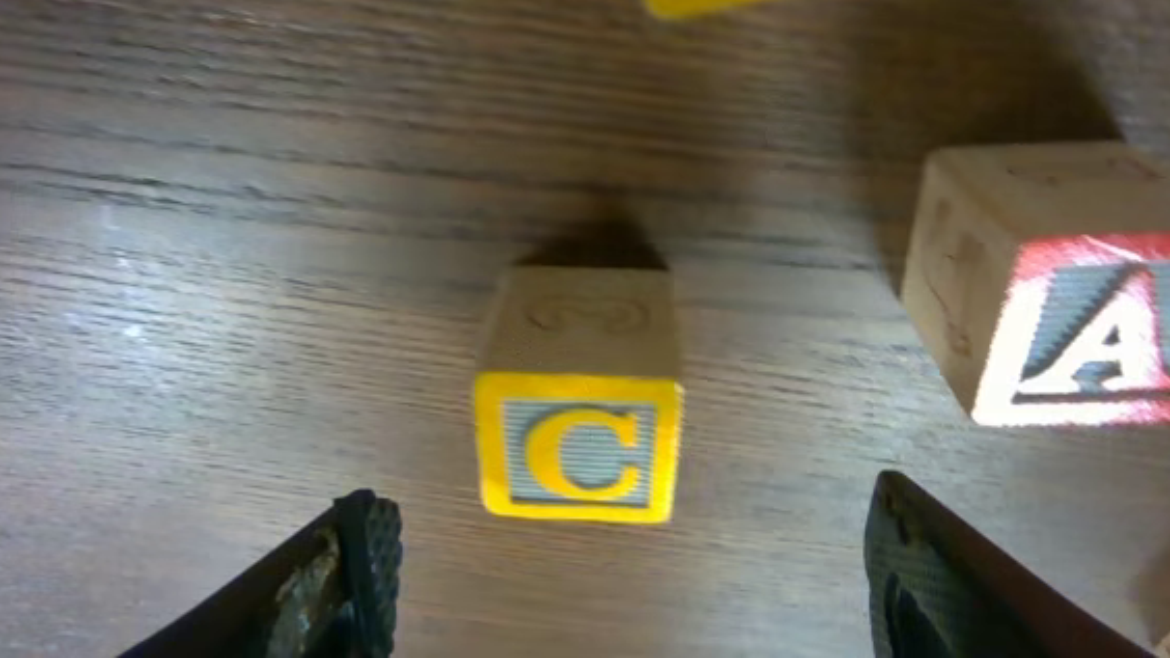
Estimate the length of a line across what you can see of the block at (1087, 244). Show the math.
Real size ≈ 4.0 cm
Endpoints: (1087, 144), (1087, 424)
Size in the image = 424 − 144 = 280 px
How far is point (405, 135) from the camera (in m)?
0.106
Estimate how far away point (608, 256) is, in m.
0.116
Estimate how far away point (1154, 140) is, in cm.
10.1
